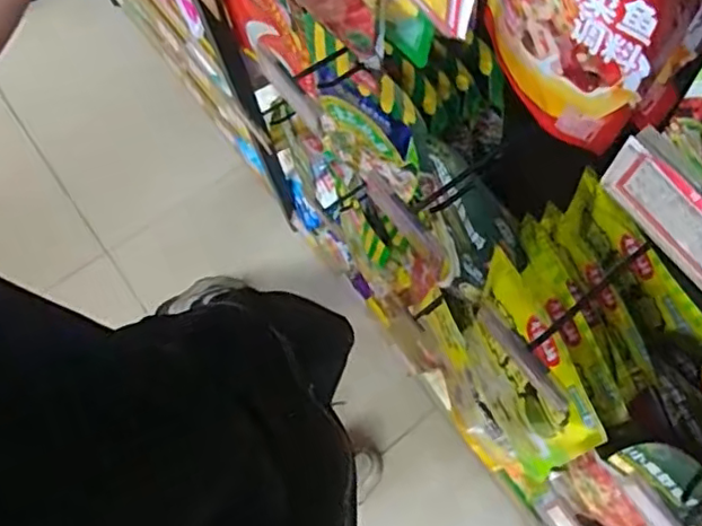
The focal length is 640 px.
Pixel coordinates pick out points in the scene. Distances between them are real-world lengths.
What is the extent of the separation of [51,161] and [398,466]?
1.132m

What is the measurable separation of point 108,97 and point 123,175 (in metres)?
0.200

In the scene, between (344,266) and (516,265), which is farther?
(344,266)

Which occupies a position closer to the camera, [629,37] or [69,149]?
[629,37]

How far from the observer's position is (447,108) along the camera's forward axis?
0.693 meters

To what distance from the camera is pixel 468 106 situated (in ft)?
2.358

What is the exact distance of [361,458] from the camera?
1421mm

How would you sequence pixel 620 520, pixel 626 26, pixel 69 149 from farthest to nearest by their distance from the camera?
1. pixel 69 149
2. pixel 620 520
3. pixel 626 26

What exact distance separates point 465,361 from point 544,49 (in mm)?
577

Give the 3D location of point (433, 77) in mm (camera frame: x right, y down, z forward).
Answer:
(91, -203, 674)

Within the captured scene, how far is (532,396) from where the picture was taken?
648 mm

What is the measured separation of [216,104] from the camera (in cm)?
151.8

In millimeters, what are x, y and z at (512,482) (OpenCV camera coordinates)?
(324, 427, 1289)

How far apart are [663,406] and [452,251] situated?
0.919ft

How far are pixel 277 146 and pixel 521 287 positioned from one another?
0.752 m

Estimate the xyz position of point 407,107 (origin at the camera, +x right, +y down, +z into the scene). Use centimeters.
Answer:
(5.9, -16.0, 64.3)

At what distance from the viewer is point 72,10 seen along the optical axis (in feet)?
5.760

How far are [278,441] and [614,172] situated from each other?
1.442 feet

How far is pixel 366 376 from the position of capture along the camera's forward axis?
1.447 meters

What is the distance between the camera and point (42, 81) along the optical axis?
1707mm

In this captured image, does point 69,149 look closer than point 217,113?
No

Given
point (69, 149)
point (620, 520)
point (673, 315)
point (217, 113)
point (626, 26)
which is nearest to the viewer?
point (626, 26)

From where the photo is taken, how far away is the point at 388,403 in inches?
57.28
